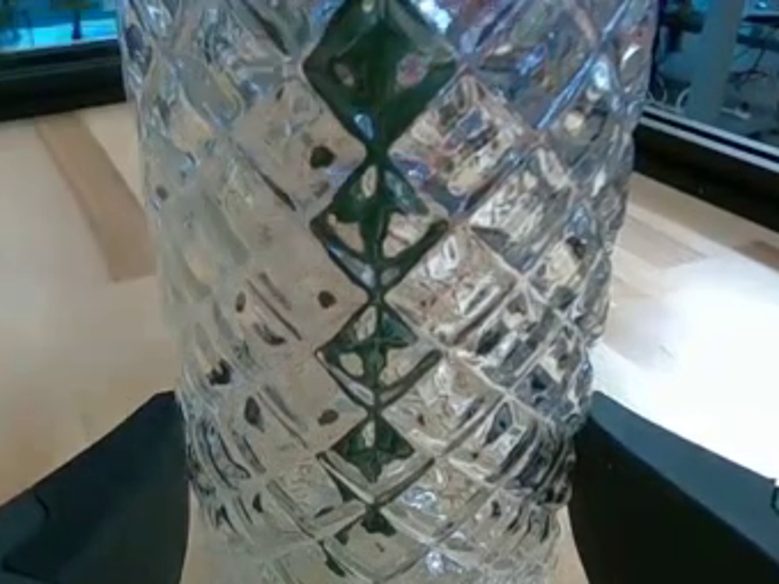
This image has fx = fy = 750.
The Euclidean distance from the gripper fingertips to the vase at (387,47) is 63 millimeters.
